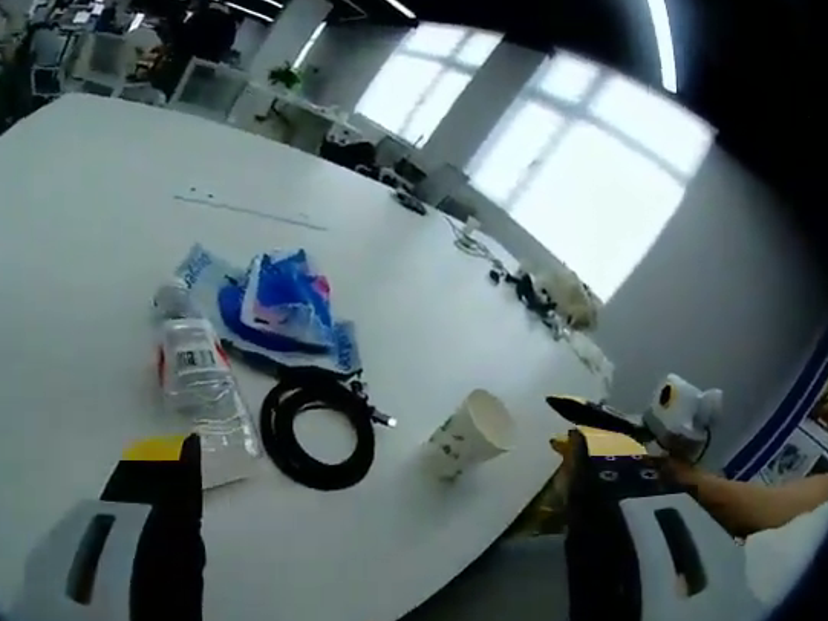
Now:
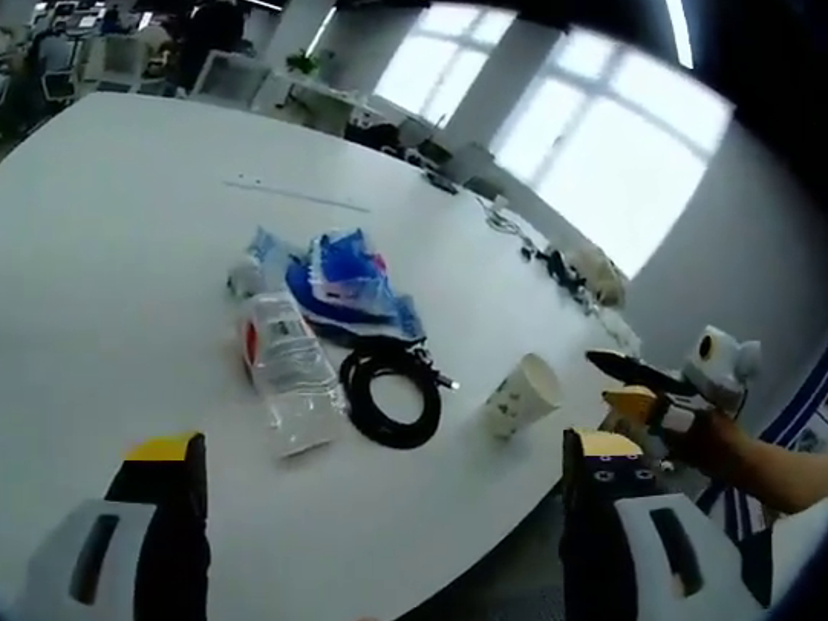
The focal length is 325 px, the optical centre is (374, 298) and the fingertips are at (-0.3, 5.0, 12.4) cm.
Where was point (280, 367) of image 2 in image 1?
[184, 400]
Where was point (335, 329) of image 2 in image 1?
[262, 358]
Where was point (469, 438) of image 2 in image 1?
[406, 479]
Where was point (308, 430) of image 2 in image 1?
[222, 466]
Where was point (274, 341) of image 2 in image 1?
[180, 372]
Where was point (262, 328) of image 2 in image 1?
[171, 356]
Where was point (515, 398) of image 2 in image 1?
[458, 439]
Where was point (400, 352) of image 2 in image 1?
[332, 385]
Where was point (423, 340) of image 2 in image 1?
[359, 372]
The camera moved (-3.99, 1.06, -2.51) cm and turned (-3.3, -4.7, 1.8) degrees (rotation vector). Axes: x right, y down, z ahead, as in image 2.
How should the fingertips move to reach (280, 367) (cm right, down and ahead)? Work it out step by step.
In image 1: (184, 400)
Lens distortion: too large to triangulate
Estimated depth ≈ 21.9 cm
Right of the camera ≈ -6.6 cm
Down from the camera ≈ 4.8 cm
Offset = (right, down, depth) − fingertips = (-6.6, 4.8, 21.9) − (-0.3, 5.0, 12.4) = (-6.3, -0.2, 9.5) cm
Between the fingers? no
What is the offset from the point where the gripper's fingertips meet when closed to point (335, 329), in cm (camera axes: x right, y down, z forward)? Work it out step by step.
In image 1: (262, 358)
Lens distortion: too large to triangulate
Estimated depth ≈ 31.9 cm
Right of the camera = (x − centre x) × depth / focal length = (335 − 374) × 31.9 / 325 = -3.8 cm
Down from the camera = (y − centre y) × depth / focal length = (329 − 298) × 31.9 / 325 = 3.0 cm
Offset = (right, down, depth) − fingertips = (-3.8, 3.0, 31.9) − (-0.3, 5.0, 12.4) = (-3.5, -2.0, 19.5) cm
Between the fingers? no
